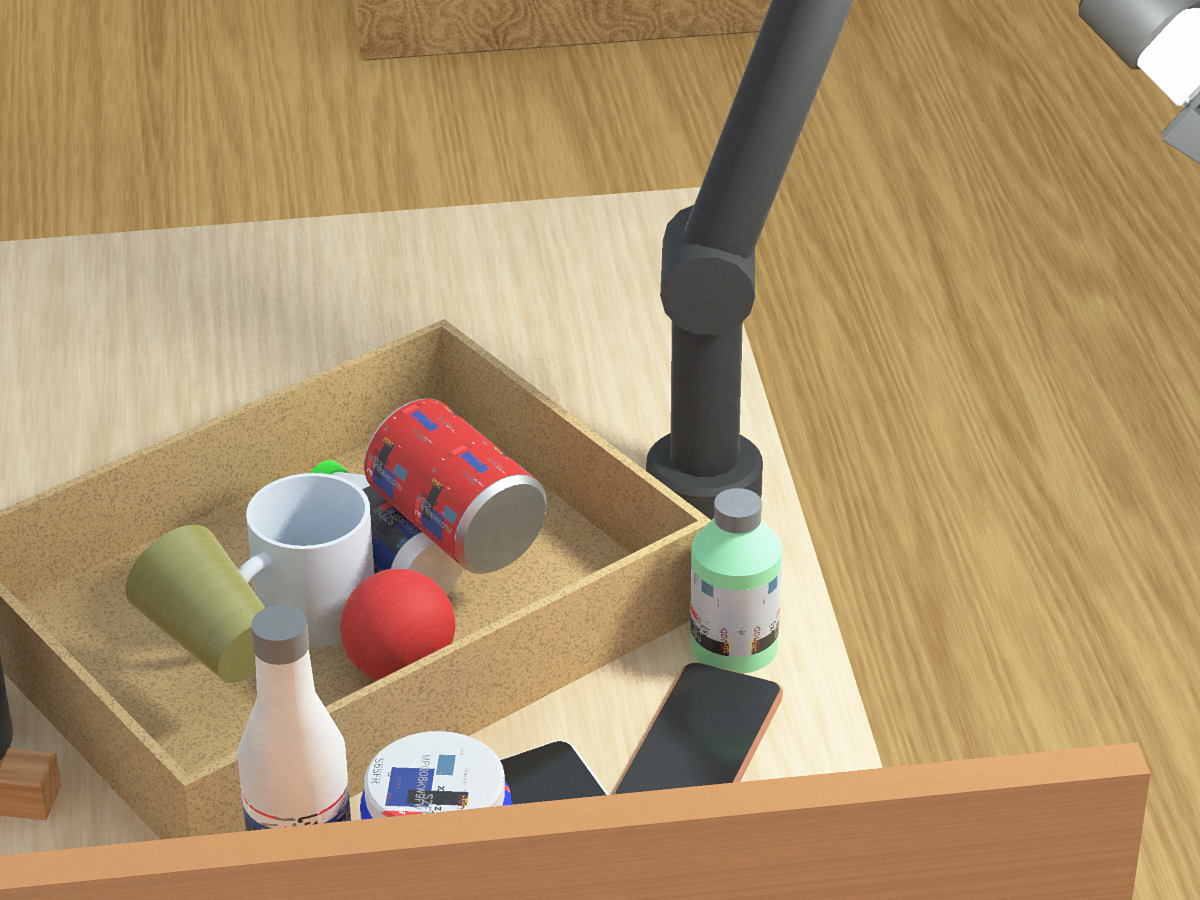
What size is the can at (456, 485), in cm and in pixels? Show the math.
Actual span ≈ 12.6 cm
Opposite edges: (383, 422), (527, 547)
Span in pixels = √((527 − 383)² + (547 − 422)²) = 191 px
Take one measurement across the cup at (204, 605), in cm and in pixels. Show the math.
Actual span ≈ 5.9 cm
Opposite edges: (175, 641), (236, 567)
Span in pixels = √((236 − 175)² + (641 − 567)²) = 96 px
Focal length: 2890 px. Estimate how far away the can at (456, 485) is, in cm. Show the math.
Distance = focal length × actual span ÷ span in pixels = 2890 × 12.6 ÷ 191 = 190.6 cm
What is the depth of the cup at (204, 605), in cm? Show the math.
Distance = focal length × actual span ÷ span in pixels = 2890 × 5.9 ÷ 96 = 177.6 cm
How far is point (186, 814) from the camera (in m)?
1.70
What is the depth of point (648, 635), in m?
1.89
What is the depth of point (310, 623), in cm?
187.7
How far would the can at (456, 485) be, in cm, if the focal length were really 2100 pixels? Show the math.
Distance = focal length × actual span ÷ span in pixels = 2100 × 12.6 ÷ 191 = 138.5 cm
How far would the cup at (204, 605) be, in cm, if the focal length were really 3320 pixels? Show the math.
Distance = focal length × actual span ÷ span in pixels = 3320 × 5.9 ÷ 96 = 204.0 cm
